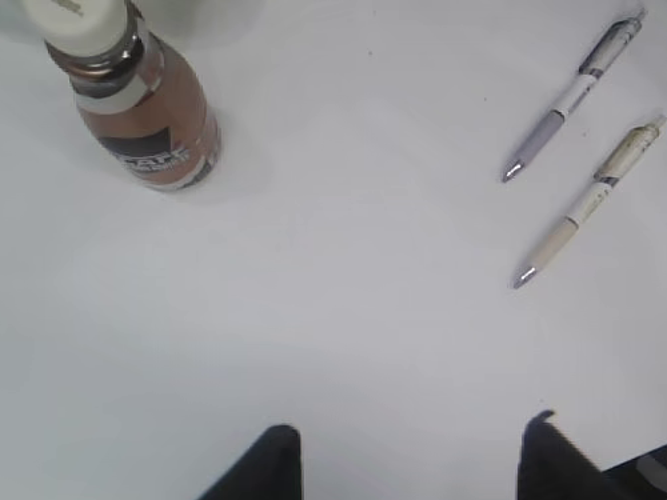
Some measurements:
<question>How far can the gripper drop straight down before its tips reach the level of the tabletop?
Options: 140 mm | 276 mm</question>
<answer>276 mm</answer>
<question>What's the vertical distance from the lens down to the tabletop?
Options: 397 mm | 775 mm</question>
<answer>397 mm</answer>
